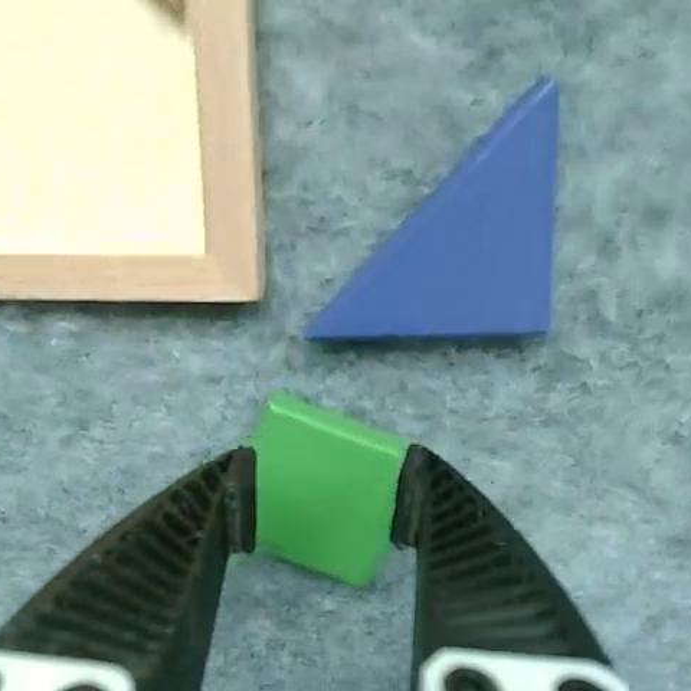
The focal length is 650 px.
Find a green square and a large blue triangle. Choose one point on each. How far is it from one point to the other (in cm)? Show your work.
Green square: pixel (321, 510), depth ≈ 13.7 cm
Large blue triangle: pixel (464, 238), depth ≈ 11.7 cm
Difference across the image ≈ 5.9 cm
Depth difference = 13.7 - 11.7 = 2.0 cm
Distance = √(difference across the image² + depth difference²) = √(5.9² + 2.0²) = 6.2 cm
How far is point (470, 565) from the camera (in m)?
0.093
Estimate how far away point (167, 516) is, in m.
0.103
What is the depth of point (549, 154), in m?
0.112
